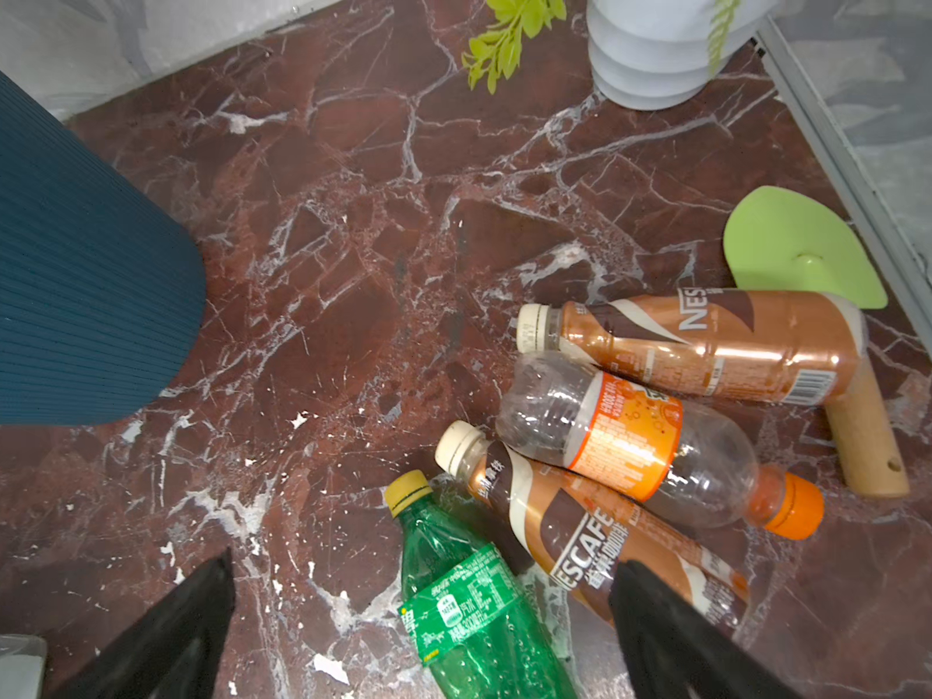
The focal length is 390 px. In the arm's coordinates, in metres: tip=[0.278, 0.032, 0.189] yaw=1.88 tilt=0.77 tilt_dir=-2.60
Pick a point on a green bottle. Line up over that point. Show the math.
Green bottle: pixel (464, 604)
Where the gripper would land: (479, 511)
Offset right in the image: about -0.006 m
Offset up in the image: about -0.043 m
Image right, in the arm's axes = (cos(yaw), sin(yaw)) = (cos(1.88), sin(1.88)) = (-0.304, 0.953)
Image up, in the arm's axes = (-sin(yaw), cos(yaw)) = (-0.953, -0.304)
Move = offset right * image right + offset up * image up = -0.006 * (-0.304, 0.953) + (-0.043) * (-0.953, -0.304) = (0.043, 0.007) m
New position = tip + move = (0.278, 0.032) + (0.043, 0.007) = (0.321, 0.039) m
Distance to move = sqrt(0.043^2 + 0.007^2) = 0.044 m
Lined up to begin with (within 0.02 m)? 0.044 >= 0.02, so no
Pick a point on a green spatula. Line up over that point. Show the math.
Green spatula: pixel (798, 249)
Where the gripper would land: (479, 511)
Offset right in the image: about 0.210 m
Offset up in the image: about 0.155 m
Image right, in the arm's axes = (cos(yaw), sin(yaw)) = (cos(1.88), sin(1.88)) = (-0.304, 0.953)
Image up, in the arm's axes = (-sin(yaw), cos(yaw)) = (-0.953, -0.304)
Move = offset right * image right + offset up * image up = 0.210 * (-0.304, 0.953) + 0.155 * (-0.953, -0.304) = (-0.212, 0.153) m
New position = tip + move = (0.278, 0.032) + (-0.212, 0.153) = (0.066, 0.185) m
Distance to move = sqrt((-0.212)^2 + 0.153^2) = 0.261 m
Lined up to begin with (within 0.02 m)? 0.261 >= 0.02, so no
